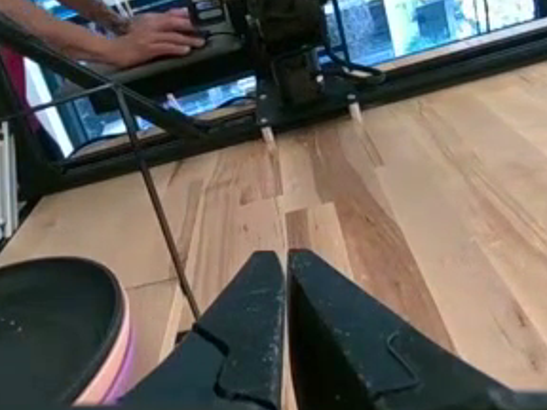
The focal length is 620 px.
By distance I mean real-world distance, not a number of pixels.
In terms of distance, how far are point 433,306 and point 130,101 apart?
48.8 cm

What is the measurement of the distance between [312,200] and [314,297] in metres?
0.479

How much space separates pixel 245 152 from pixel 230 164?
29mm

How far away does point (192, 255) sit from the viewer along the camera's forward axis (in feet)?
1.738

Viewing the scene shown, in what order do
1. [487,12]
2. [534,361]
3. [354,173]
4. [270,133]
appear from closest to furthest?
[534,361]
[354,173]
[270,133]
[487,12]

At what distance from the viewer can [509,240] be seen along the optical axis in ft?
1.406

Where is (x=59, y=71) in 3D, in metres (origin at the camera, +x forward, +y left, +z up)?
(0.718, 0.259, 0.162)

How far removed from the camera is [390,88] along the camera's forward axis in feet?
2.454

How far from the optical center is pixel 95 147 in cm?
86.3

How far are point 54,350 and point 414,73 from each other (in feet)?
1.937

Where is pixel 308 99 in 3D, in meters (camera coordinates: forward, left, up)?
(0.743, -0.041, 0.128)

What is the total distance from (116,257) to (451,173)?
306 millimetres

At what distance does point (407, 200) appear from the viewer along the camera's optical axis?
518 mm

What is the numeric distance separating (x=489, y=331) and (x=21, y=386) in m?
0.256

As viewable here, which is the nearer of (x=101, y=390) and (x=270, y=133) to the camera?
(x=101, y=390)

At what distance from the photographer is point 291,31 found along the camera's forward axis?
70.7cm

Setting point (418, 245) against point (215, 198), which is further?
point (215, 198)

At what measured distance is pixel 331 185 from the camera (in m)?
0.582

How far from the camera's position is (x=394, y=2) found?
312.7 centimetres

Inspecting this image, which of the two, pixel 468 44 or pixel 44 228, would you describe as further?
pixel 468 44

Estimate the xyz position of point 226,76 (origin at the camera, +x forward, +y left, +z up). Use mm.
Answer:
(1042, 81, 220)

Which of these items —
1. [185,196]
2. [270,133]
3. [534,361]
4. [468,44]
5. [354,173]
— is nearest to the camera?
[534,361]

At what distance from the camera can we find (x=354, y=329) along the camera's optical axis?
0.076 meters
